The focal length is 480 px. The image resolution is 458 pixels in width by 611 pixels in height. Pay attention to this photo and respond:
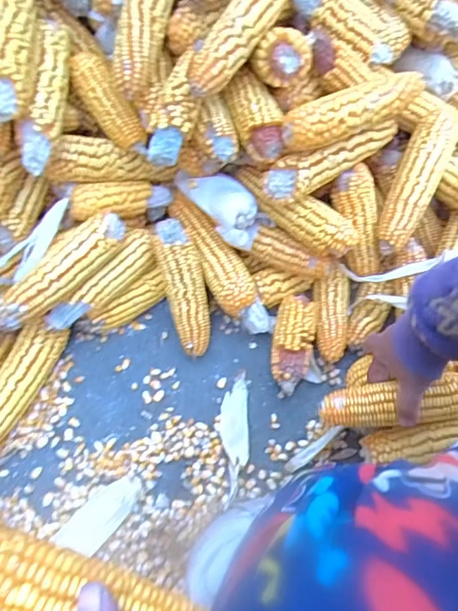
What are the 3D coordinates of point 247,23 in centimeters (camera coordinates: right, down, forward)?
(1.9, -28.7, 48.4)

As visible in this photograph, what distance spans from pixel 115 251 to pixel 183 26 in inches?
9.92

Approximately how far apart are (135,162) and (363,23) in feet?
1.013

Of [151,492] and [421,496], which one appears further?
[151,492]

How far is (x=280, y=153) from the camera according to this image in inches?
20.78

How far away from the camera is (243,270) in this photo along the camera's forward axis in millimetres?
595

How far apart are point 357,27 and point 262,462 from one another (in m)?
0.514

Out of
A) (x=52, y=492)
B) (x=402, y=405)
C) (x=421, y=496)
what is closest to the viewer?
(x=421, y=496)

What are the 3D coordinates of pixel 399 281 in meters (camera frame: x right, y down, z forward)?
(0.216, -0.031, 0.600)

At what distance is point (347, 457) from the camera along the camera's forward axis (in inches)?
22.43

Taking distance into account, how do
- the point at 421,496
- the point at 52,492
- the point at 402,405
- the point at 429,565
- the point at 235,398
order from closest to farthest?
the point at 429,565
the point at 421,496
the point at 402,405
the point at 52,492
the point at 235,398

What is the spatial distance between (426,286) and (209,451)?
0.306m

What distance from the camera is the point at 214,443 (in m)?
0.566

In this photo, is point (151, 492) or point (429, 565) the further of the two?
point (151, 492)

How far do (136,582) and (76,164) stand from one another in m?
0.429

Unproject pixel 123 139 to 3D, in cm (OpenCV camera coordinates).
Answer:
(-12.1, -19.0, 54.3)

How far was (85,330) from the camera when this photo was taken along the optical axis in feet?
1.960

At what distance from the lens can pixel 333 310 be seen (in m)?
0.615

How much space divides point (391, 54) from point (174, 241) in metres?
0.342

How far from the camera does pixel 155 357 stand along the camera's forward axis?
61.0 cm

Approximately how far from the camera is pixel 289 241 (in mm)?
595

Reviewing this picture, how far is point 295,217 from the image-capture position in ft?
1.867
